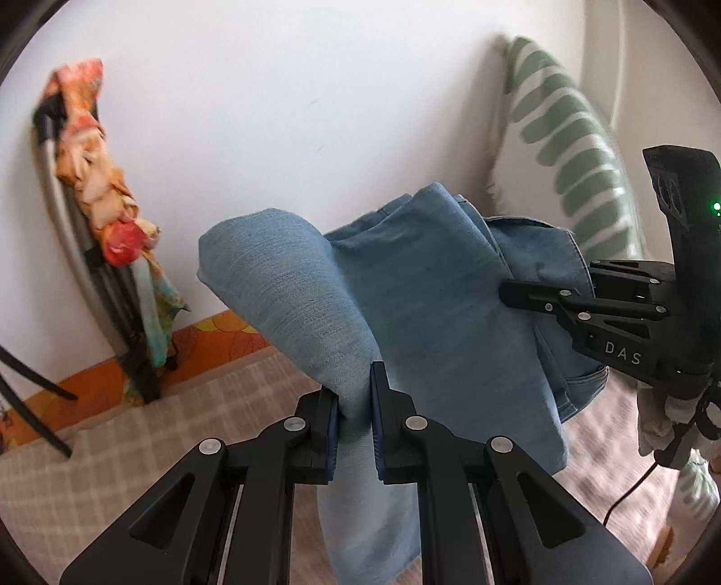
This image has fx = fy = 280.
Quick one: depth of the point at (191, 438)? Answer in a sentence. Answer: Seen from the camera, the point at (191, 438) lies at a depth of 19.6 centimetres.
is the point at (436, 274) more distant from the lens than the point at (353, 65) Answer: no
Distance of the point at (418, 263) from the lens? Answer in a sentence. Answer: The camera depth at the point at (418, 263) is 15.8 centimetres.
